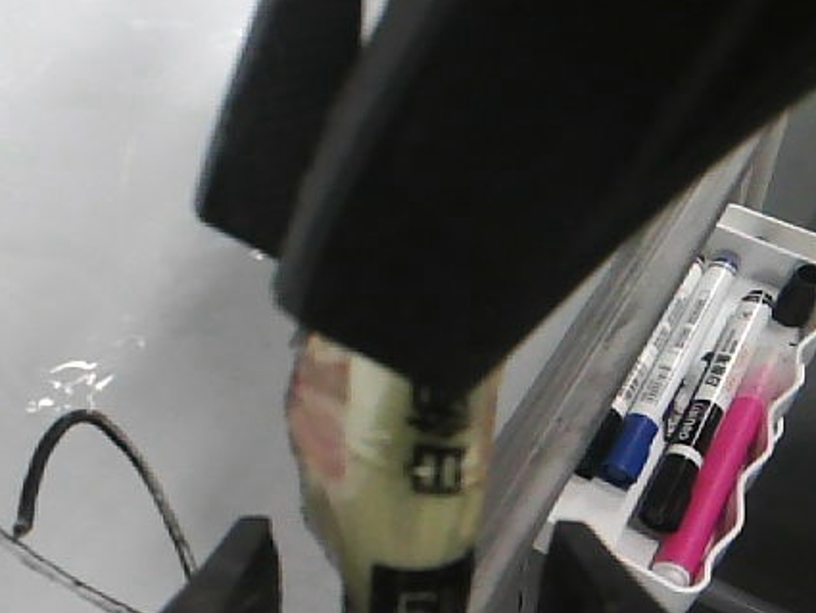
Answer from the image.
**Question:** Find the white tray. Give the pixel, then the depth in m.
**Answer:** 680,594, 0.357m

